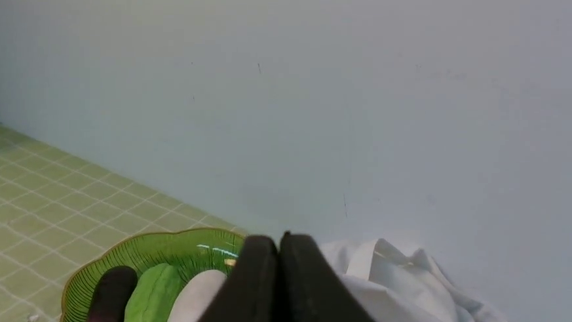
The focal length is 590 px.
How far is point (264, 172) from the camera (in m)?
0.691
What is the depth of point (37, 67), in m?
0.833
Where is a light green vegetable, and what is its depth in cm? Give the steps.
Pixel: (155, 294)
Edges: (128, 301), (168, 314)
Apparent size = sqrt((168 - 128)**2 + (314 - 301)**2) = 42 px
Physical size ~ 3.5 cm
Depth = focal length * physical size / apparent size = 590 * 3.5 / 42 = 49.2 cm
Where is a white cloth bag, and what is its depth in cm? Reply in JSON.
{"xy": [426, 313], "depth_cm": 52.2}
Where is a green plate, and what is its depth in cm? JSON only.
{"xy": [196, 250], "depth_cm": 61.1}
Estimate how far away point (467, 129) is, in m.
0.545
